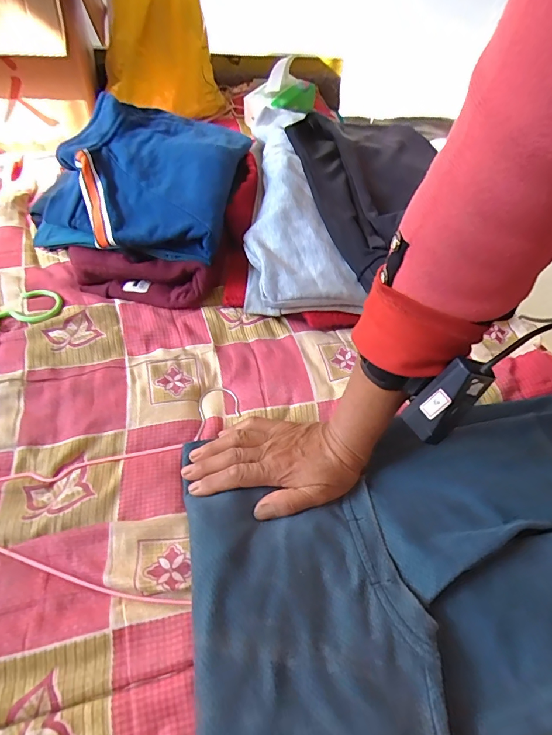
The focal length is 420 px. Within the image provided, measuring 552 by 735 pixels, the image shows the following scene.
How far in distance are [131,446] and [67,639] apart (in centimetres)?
16.4

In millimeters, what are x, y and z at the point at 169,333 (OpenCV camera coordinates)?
(-129, -42, 505)

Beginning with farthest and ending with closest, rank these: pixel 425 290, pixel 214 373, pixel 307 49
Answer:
1. pixel 307 49
2. pixel 214 373
3. pixel 425 290

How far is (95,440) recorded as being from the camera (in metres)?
0.409

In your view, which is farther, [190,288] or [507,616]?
[190,288]

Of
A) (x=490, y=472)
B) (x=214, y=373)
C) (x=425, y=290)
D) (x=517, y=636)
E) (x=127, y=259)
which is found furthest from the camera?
(x=127, y=259)

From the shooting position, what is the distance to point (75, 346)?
47.6cm

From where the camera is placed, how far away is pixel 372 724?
269mm

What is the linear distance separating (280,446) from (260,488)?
0.043 metres

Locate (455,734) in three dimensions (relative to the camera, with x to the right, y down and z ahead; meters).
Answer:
(0.117, 0.238, 0.270)

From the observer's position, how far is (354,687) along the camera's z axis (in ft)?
0.925

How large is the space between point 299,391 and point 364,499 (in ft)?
0.461

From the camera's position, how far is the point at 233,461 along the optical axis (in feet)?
1.275

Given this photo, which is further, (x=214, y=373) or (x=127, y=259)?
(x=127, y=259)

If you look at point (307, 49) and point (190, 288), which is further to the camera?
point (307, 49)

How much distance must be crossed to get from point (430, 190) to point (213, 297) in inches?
14.28

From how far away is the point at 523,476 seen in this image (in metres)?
0.390

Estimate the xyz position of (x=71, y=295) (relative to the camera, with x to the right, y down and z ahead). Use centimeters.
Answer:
(-26.2, -9.2, 53.4)

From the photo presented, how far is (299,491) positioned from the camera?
37.0cm

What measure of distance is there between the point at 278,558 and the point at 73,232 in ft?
1.487

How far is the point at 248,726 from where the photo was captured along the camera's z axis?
260 mm

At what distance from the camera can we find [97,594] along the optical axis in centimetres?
32.8

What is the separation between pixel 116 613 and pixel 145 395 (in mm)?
207
